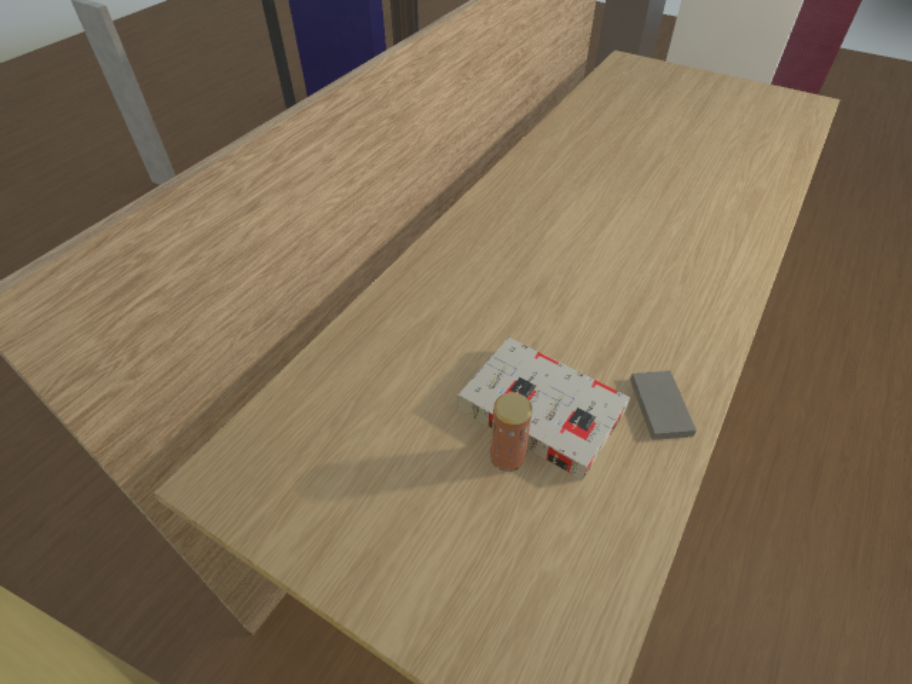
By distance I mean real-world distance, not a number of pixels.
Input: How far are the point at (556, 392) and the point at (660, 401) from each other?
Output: around 0.171 m
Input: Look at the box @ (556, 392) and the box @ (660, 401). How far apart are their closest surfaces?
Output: around 0.026 m
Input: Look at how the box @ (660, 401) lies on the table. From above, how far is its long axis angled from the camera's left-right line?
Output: around 85 degrees
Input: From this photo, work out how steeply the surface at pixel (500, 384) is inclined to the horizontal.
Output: around 0 degrees
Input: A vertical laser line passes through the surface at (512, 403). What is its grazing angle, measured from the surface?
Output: around 90 degrees
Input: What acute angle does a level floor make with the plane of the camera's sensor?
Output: around 42 degrees
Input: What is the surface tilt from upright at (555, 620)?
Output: around 90 degrees
